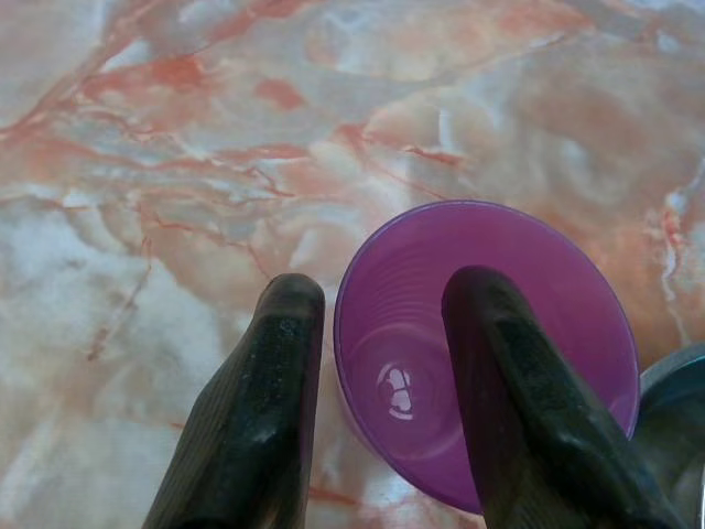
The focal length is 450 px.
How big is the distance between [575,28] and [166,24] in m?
0.262

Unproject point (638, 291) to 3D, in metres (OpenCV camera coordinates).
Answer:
(0.135, 0.013, 0.209)

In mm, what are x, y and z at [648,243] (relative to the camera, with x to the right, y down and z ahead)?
(149, -11, 223)

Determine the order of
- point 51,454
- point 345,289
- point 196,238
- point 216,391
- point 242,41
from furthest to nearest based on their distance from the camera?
1. point 242,41
2. point 196,238
3. point 51,454
4. point 345,289
5. point 216,391

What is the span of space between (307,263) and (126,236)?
0.260 feet

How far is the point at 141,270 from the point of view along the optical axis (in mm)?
183

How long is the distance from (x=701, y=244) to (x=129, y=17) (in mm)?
336

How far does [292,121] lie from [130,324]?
0.411 ft

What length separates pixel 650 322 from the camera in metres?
0.202

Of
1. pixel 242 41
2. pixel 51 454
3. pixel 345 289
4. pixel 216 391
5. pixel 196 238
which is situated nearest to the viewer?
pixel 216 391

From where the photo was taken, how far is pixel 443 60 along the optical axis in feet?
0.863

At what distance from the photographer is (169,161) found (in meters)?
0.208

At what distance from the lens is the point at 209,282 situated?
184 millimetres

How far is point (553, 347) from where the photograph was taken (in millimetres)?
70

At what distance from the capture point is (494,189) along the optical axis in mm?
225

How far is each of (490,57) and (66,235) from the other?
0.823 feet

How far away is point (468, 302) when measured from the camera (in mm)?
88

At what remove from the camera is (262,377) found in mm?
63

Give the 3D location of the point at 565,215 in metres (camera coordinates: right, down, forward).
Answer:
(0.107, -0.025, 0.223)

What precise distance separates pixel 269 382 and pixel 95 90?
0.226 m

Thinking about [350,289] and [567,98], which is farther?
[567,98]

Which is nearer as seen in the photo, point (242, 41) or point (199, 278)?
point (199, 278)

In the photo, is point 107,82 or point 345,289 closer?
point 345,289
